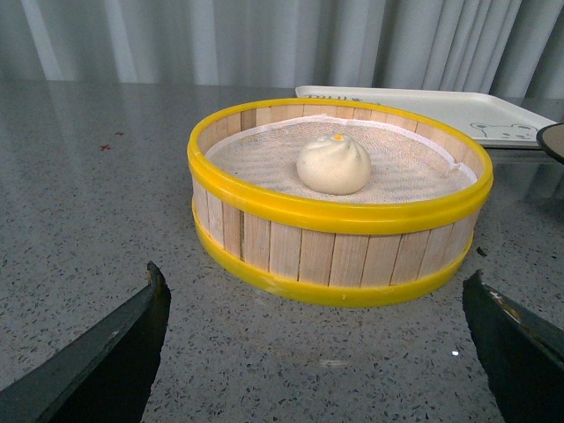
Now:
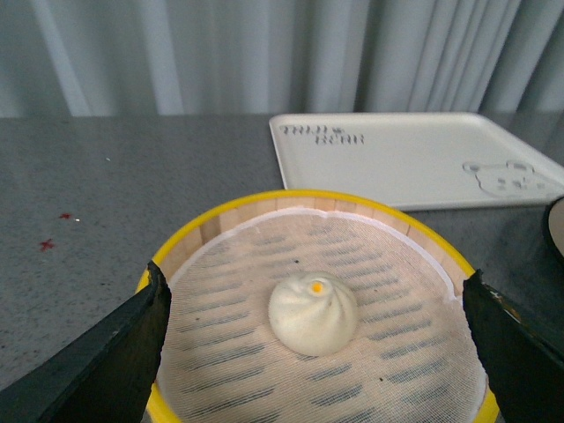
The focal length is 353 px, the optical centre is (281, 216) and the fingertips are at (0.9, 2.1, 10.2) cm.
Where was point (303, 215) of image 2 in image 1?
[325, 123]
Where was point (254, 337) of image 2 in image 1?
[283, 183]
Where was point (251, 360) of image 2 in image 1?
[282, 192]
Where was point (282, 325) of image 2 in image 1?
[308, 163]
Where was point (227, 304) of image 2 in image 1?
[261, 168]
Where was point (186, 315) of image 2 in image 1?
[227, 170]
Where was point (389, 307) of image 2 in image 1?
[398, 177]
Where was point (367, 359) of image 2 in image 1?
[379, 198]
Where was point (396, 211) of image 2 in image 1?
[406, 112]
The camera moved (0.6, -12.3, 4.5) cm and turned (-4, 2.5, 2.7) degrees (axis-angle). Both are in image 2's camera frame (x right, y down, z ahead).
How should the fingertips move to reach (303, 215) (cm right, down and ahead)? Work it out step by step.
Same point in image 1: (325, 123)
Lens distortion: small
With the camera's turn undone = (325, 123) rotated by (4, -2.5, -2.7) degrees = (305, 95)
Disparity in y = 95 - 215 = -120 px
Pixels from centre = 95 - 216 = -121 px
Depth = (focal length * move down - pixels from centre * move ahead) / disparity = (353 * (-12.3) - (-121) * 4.5) / (-120) = (-4341.9 - (-544.5)) / (-120) = -3797.4 / (-120) = 31.6 cm
Right of the camera = (x - centre x) * depth / focal length = (303 - 281) * 31.6 / 353 = 2.0 cm
Down from the camera = (y - centre y) * depth / focal length = (215 - 216) * 31.6 / 353 = -0.1 cm
From the fingertips = (right, down, depth) - fingertips = (2.0, -0.1, 31.6) - (0.9, 2.1, 10.2) = (1.1, -2.2, 21.4) cm
Would closing now pinch that exact spot? no
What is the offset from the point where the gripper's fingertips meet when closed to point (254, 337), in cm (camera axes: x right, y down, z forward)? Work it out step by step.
Same point in image 1: (283, 183)
Lens distortion: small
With the camera's turn undone = (283, 183) rotated by (4, -2.5, -2.7) degrees = (265, 158)
Disparity in y = 158 - 337 = -179 px
Pixels from centre = 158 - 216 = -58 px
Depth = (focal length * move down - pixels from centre * move ahead) / disparity = (353 * (-12.3) - (-58) * 4.5) / (-179) = (-4341.9 - (-261)) / (-179) = -4080.9 / (-179) = 22.8 cm
Right of the camera = (x - centre x) * depth / focal length = (254 - 281) * 22.8 / 353 = -1.7 cm
Down from the camera = (y - centre y) * depth / focal length = (337 - 216) * 22.8 / 353 = 7.8 cm
From the fingertips = (right, down, depth) - fingertips = (-1.7, 7.8, 22.8) - (0.9, 2.1, 10.2) = (-2.6, 5.7, 12.6) cm
Would closing now pinch that exact spot? no
